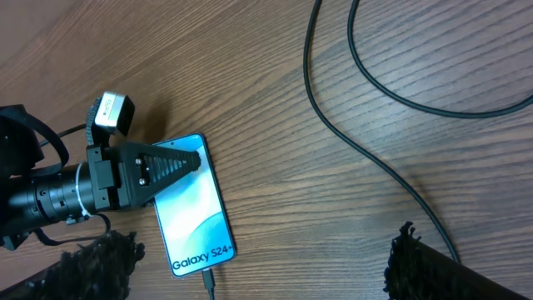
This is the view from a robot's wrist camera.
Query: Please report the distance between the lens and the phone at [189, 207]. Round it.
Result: About 33 cm from the camera.
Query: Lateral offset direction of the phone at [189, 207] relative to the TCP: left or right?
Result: Confirmed: left.
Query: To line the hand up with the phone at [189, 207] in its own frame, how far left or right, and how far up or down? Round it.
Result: You'd move 9 cm left and 13 cm down.
